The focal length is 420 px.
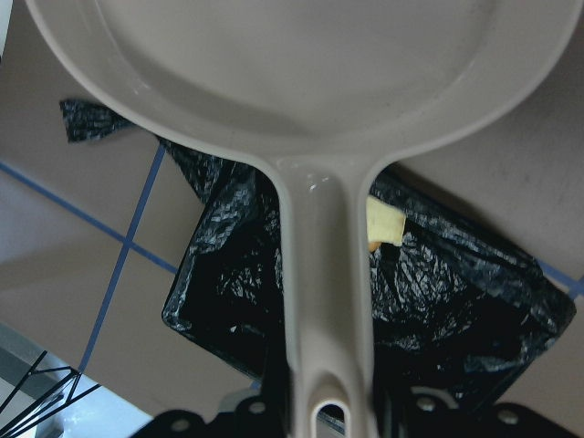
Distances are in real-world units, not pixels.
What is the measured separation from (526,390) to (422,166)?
0.260 m

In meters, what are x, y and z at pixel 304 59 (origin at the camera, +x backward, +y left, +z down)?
(-0.214, -0.005, -0.082)

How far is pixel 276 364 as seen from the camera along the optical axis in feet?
0.462

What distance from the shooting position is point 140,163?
0.472 metres

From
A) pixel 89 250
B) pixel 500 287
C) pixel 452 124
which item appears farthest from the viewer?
pixel 89 250

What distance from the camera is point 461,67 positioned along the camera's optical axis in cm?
20.7

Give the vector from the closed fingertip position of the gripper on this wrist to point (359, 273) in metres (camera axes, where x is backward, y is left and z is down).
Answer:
(0.011, -0.010, -0.039)

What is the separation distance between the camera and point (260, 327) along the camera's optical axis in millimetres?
441

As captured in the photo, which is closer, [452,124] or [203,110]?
[452,124]

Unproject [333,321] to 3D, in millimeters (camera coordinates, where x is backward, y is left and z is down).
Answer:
(-146, -13, 35)

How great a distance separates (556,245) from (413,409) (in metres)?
0.370

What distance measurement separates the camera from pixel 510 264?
1.252 feet

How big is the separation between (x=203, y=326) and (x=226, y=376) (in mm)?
101

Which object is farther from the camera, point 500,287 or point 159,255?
point 159,255

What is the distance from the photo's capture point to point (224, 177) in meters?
0.402

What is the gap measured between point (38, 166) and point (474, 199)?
48.9 cm

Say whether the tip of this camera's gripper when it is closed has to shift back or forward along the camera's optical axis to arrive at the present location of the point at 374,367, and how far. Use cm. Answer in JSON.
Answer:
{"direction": "back", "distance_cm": 2.0}

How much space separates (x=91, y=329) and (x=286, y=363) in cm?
47.9

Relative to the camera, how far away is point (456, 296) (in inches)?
15.77

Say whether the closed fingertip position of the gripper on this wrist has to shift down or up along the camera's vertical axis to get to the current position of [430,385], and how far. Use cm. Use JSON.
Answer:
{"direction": "down", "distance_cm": 10.7}

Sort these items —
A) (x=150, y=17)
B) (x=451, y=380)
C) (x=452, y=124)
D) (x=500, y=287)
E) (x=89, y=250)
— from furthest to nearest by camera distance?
1. (x=89, y=250)
2. (x=451, y=380)
3. (x=500, y=287)
4. (x=150, y=17)
5. (x=452, y=124)

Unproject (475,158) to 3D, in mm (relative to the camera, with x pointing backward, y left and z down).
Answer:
(-405, -174, -60)

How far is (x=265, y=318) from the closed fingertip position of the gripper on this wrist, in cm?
28.4

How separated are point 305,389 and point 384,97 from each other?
0.477 feet

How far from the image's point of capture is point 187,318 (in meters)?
0.448

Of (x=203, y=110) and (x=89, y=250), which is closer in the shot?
(x=203, y=110)

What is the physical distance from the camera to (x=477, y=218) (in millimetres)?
416
